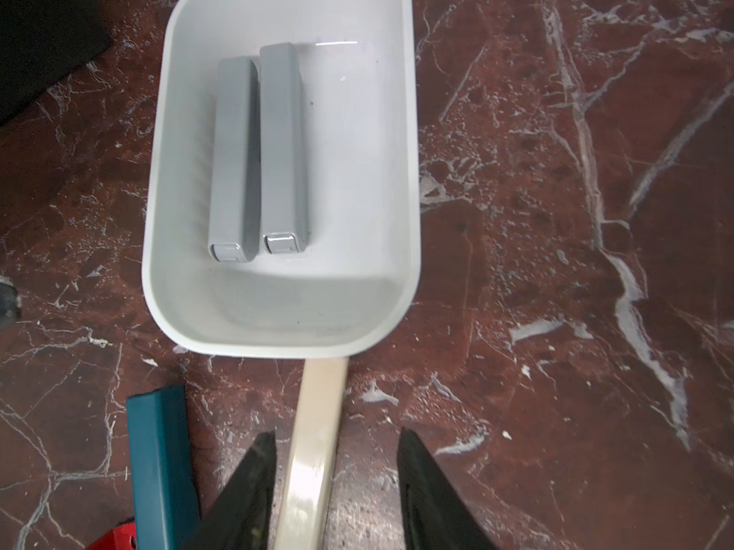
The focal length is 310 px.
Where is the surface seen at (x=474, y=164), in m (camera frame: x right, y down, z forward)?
(0.078, -0.077, 0.239)

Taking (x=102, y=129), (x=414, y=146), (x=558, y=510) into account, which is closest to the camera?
(x=414, y=146)

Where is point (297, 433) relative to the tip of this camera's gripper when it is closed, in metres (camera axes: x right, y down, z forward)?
(-0.034, 0.041, 0.091)

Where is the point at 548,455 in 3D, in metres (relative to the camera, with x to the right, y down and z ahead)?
(0.113, 0.106, 0.210)

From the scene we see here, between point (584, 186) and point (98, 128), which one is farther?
point (98, 128)

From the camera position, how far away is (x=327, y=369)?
0.619ft

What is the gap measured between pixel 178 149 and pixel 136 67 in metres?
0.160

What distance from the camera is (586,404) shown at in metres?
0.213

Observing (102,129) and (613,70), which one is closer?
(613,70)

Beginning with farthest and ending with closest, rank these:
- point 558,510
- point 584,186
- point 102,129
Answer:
1. point 102,129
2. point 584,186
3. point 558,510

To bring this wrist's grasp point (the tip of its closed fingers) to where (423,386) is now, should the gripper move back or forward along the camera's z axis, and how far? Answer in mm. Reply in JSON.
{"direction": "forward", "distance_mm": 124}

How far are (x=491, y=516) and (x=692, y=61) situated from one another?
319 mm

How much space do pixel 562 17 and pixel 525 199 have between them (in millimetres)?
139

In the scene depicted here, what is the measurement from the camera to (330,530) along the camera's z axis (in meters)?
0.210

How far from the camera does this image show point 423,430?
8.49 inches

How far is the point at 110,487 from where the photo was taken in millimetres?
222

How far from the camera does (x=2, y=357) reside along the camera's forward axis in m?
0.242

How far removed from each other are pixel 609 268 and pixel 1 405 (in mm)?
489

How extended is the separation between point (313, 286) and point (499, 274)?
133mm

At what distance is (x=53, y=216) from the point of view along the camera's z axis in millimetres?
257

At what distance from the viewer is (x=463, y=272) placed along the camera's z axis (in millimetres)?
229

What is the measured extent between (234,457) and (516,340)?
8.44 inches

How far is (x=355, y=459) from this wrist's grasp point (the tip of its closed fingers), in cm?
13.8

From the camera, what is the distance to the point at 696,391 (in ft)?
0.691

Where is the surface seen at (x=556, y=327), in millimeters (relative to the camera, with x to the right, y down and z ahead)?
(124, 33, 220)

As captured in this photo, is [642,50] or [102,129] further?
[102,129]

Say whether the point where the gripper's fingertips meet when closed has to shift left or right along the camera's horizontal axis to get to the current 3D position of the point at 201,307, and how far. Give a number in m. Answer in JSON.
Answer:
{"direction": "left", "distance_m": 0.104}
